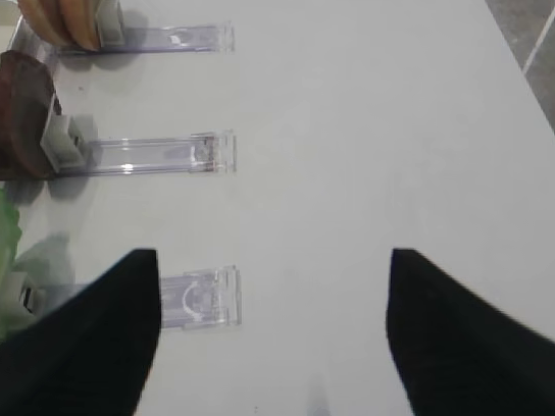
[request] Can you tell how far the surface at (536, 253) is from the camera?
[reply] Maybe 36.3 cm.
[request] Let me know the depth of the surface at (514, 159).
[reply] Roughly 40.9 cm.
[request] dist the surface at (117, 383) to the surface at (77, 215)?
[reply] Best guess: 30.6 cm.
